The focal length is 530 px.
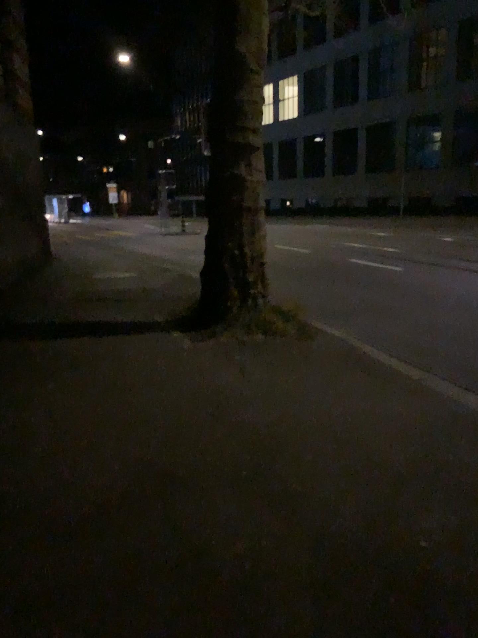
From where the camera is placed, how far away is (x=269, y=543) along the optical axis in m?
2.42

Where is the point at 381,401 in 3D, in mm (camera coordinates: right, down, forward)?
(1141, 712, 4258)

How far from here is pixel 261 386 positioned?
14.9 feet

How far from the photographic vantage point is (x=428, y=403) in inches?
167

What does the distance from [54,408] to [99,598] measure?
2133 mm

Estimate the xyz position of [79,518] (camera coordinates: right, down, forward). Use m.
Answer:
(-0.77, 1.01, 2.60)

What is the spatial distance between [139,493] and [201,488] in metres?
0.33

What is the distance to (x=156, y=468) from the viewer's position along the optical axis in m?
3.12

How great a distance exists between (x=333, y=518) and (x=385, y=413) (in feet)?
5.03

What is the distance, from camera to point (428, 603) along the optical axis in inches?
81.5

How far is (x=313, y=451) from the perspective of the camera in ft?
11.1

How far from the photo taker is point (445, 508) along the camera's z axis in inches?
108

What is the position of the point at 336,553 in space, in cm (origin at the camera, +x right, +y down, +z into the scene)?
(43, 107, 236)

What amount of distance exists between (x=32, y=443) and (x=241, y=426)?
138 centimetres

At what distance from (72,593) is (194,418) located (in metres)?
1.81

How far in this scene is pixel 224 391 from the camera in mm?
4402

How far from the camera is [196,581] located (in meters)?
2.17
